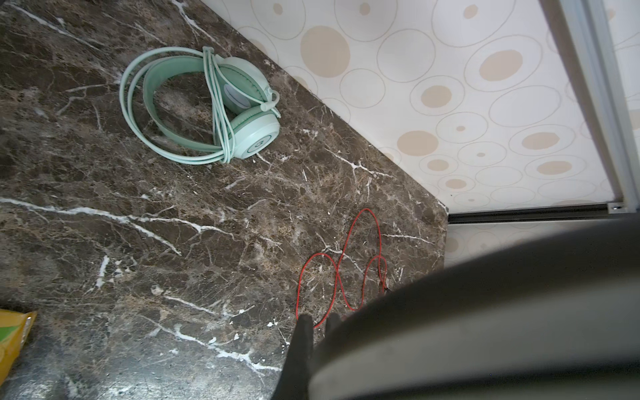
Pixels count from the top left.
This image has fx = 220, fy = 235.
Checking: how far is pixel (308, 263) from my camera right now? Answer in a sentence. The depth of pixel (308, 263) is 49.5 cm.
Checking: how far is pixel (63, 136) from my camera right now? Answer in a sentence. The depth of pixel (63, 136) is 30.3 cm.
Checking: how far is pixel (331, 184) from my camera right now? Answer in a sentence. The depth of pixel (331, 184) is 55.5 cm.
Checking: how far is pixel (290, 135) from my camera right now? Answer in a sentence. The depth of pixel (290, 135) is 50.3 cm.
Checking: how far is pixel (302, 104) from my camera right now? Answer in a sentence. The depth of pixel (302, 104) is 53.2 cm.
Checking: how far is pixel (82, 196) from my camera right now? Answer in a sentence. The depth of pixel (82, 196) is 30.6 cm.
